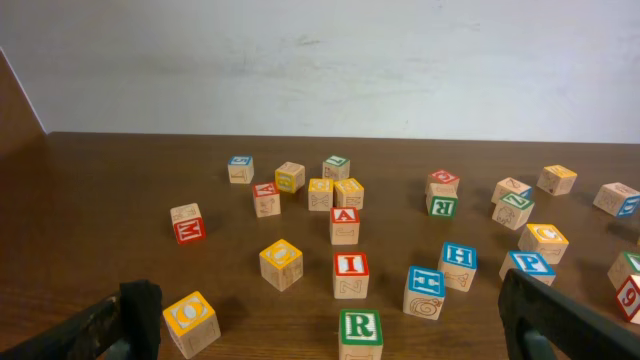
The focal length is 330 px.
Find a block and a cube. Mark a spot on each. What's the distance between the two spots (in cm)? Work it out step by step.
Block: pixel (190, 315), depth ≈ 24.9 cm
Cube: pixel (425, 291), depth ≈ 27.1 cm
Gap across the image ≈ 18.8 cm
Depth gap = 27.1 − 24.9 = 2.2 cm
Straight-line distance = √(gap across the image² + depth gap²) = √(18.8² + 2.2²) = 18.9 cm
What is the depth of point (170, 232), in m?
0.381
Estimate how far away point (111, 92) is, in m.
0.596
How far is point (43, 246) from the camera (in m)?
0.357
